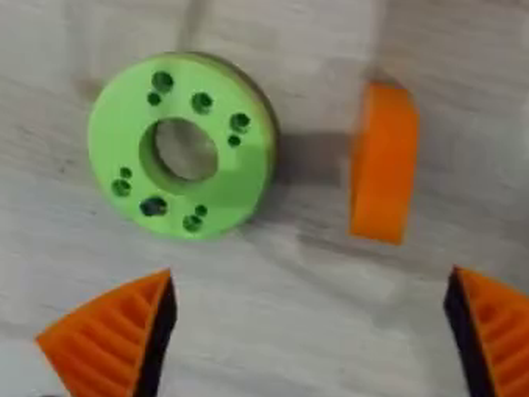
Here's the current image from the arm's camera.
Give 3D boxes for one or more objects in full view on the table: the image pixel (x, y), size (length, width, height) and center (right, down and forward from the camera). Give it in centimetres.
orange plastic block: [386, 147]; [4.2, 2.3, 8.8]; [4.9, -2.1, 23.8] cm
green plastic disc: [209, 92]; [8.8, 8.5, 2.1]; [-3.7, -2.6, 28.4] cm

